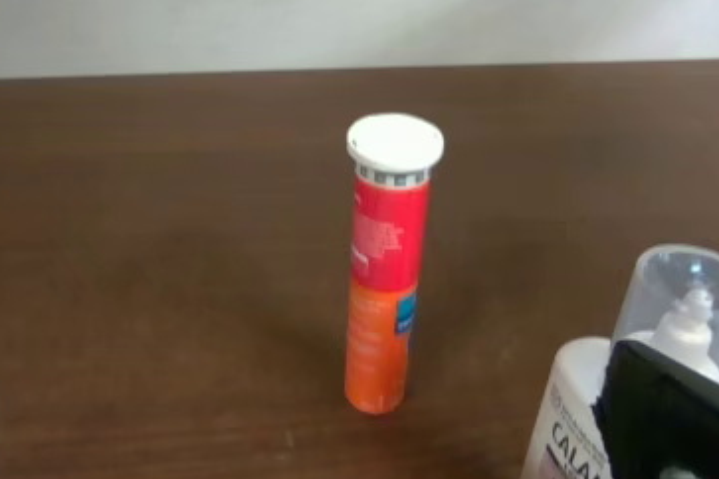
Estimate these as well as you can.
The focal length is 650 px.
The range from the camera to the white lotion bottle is 17.4 centimeters.
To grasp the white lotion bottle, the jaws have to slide right.
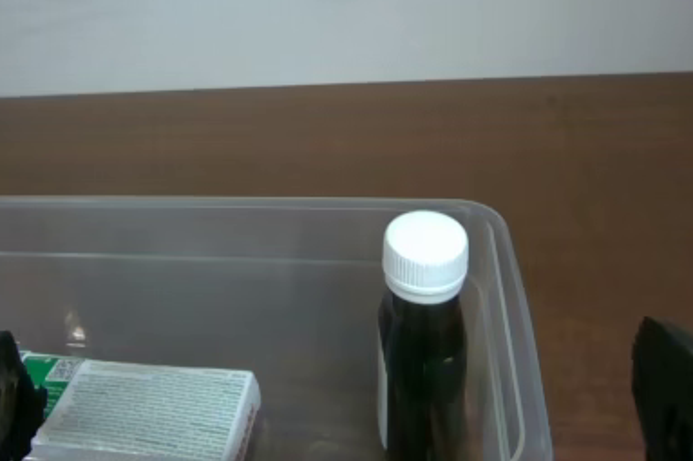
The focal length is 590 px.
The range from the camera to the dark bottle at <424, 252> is 20.5 centimeters.
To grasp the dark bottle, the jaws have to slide right.
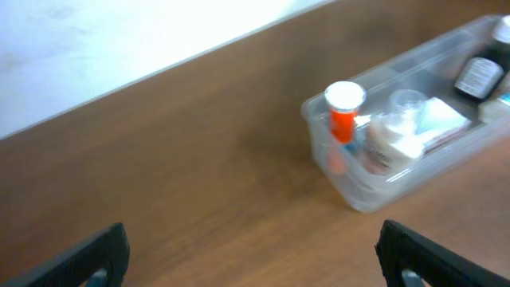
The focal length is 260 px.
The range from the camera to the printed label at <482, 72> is 35.8 centimeters.
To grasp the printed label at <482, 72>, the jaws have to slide right.
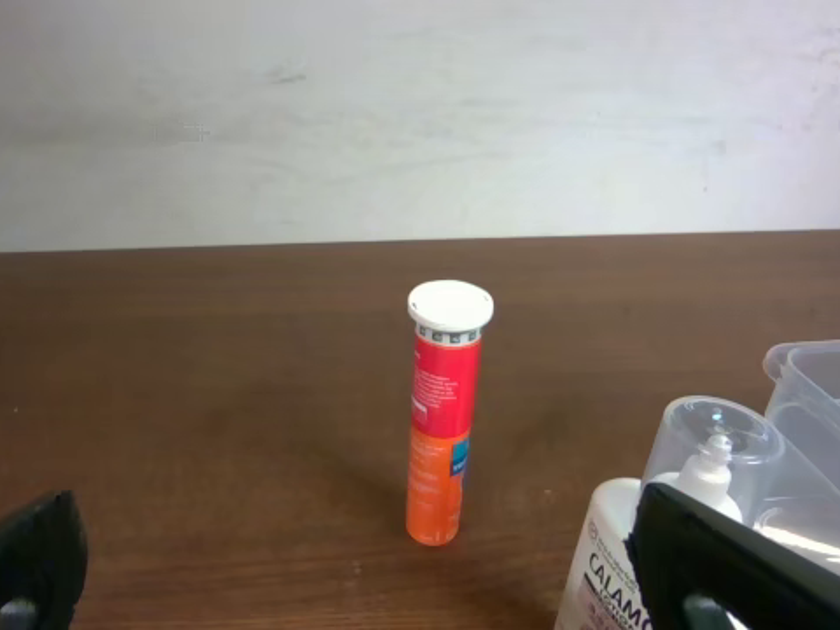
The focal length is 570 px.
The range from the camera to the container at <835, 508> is 24.3 centimeters.
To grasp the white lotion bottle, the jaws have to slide right.
